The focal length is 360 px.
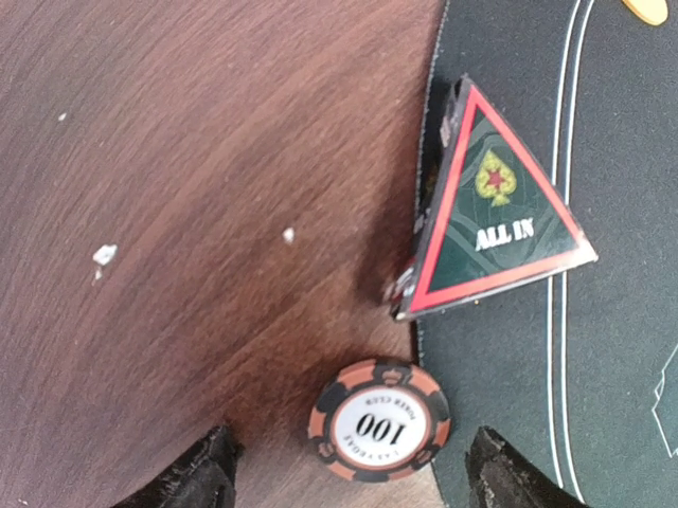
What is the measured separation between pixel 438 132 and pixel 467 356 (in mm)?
65

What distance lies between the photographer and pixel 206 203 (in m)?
0.09

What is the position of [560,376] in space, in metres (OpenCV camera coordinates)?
(0.074, 0.039, 0.106)

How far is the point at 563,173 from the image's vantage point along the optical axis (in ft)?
0.33

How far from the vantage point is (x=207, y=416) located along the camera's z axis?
0.09 meters

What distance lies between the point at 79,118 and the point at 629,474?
0.896 ft

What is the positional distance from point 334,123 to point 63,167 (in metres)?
0.08

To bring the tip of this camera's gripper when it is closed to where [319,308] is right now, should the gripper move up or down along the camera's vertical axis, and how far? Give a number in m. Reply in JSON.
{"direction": "up", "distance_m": 0.041}

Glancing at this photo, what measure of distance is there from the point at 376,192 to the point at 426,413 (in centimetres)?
6.3

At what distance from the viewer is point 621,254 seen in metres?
0.11

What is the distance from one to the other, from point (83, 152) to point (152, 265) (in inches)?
1.66

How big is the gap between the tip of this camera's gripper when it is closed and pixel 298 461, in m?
0.02

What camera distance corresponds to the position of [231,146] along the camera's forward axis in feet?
0.29

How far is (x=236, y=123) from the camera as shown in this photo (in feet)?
0.29

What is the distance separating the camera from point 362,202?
95mm

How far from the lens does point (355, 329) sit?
9.7 cm

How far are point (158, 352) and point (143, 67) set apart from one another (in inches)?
3.34

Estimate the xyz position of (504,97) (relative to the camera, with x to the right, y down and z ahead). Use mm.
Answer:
(49, -52, 96)

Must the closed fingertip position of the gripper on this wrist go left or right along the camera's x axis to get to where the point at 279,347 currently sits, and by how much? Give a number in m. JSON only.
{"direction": "left", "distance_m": 0.020}

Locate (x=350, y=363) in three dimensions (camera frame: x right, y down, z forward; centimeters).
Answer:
(0.0, 2.8, 9.8)

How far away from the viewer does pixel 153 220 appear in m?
0.09

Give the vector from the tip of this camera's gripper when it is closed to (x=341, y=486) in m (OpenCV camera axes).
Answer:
(-0.003, 0.019, 0.008)
